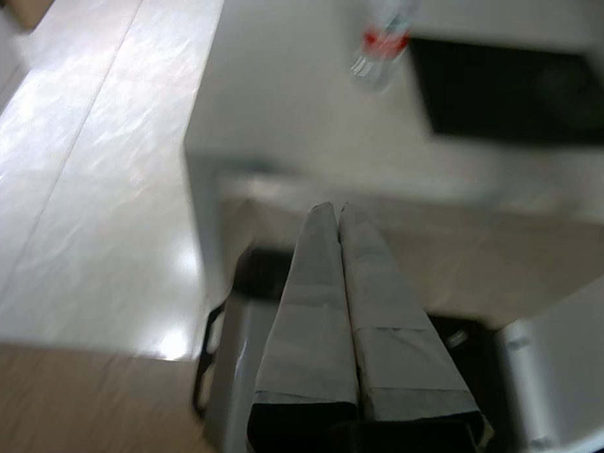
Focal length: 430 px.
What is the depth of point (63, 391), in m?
1.16
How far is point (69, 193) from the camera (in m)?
1.52
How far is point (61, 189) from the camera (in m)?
1.52
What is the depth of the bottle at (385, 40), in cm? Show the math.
Real span: about 6.3 cm
Edges: (363, 35), (405, 46)
Span in pixels = sqrt((405 - 363)^2 + (46 - 35)^2) = 43 px
Depth = focal length * real span / span in pixels = 430 * 6.3 / 43 = 63.0 cm
